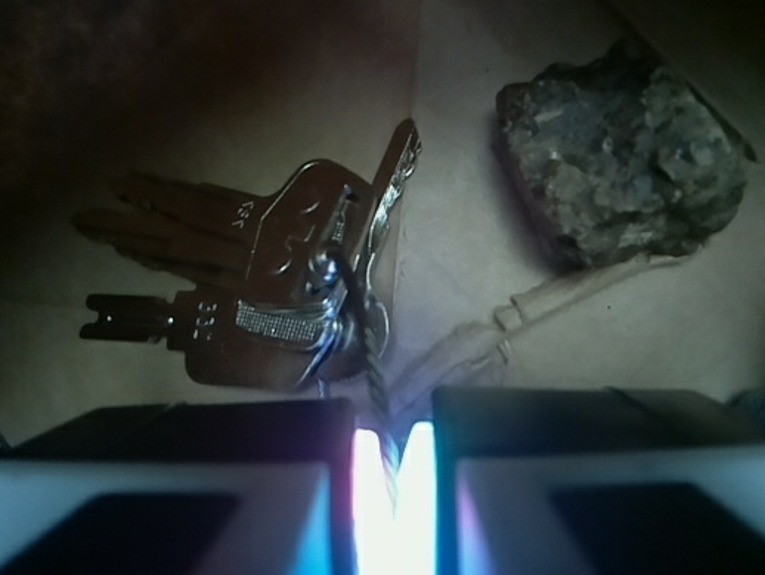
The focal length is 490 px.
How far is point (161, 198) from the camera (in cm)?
9.8
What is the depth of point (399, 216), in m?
0.09
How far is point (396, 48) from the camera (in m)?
0.09
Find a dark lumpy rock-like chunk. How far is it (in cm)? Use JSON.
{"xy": [623, 167], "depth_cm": 6.4}
